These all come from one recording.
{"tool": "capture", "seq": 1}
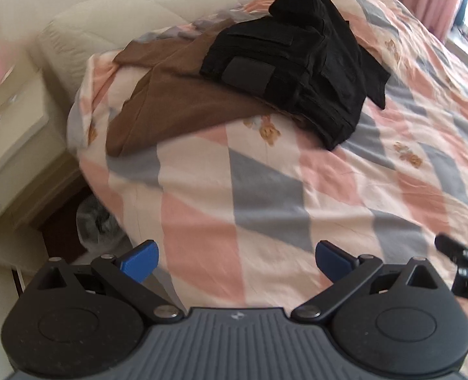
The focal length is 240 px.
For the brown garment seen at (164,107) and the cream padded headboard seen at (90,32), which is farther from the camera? the cream padded headboard
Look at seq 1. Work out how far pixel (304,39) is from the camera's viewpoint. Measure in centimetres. about 37.8 cm
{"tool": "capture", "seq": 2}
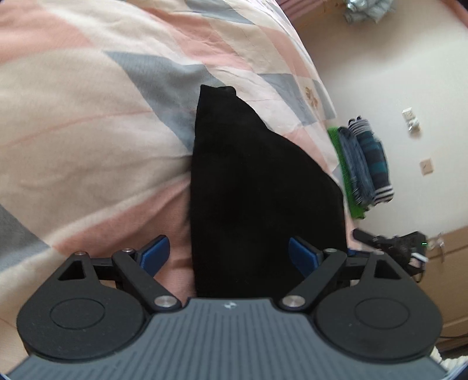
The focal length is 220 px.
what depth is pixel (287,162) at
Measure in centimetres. about 20.7 cm
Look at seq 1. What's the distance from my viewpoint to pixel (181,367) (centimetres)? about 4.3 cm
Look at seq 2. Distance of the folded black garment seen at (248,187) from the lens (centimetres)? about 17.3 cm
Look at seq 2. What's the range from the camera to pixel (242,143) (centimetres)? about 17.0 cm
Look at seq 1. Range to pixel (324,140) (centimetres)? about 42.0 cm
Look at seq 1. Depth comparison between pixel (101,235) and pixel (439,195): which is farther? pixel (101,235)
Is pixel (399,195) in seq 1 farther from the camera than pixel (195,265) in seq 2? yes
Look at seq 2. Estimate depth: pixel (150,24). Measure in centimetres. about 17.8 cm
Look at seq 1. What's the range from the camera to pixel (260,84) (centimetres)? about 37.1 cm
